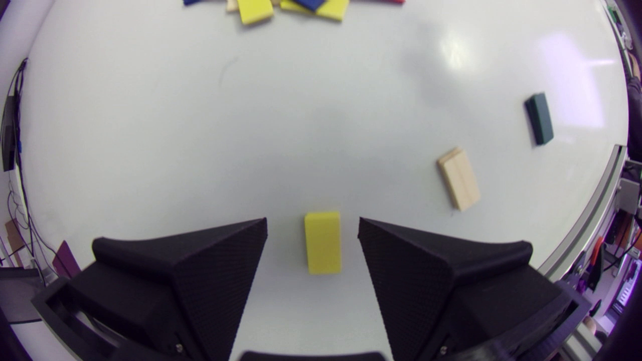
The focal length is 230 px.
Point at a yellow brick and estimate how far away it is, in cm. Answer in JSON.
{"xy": [322, 222], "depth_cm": 13.3}
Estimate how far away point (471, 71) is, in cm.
12.2
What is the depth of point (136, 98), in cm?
14.2
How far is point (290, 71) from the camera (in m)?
0.133
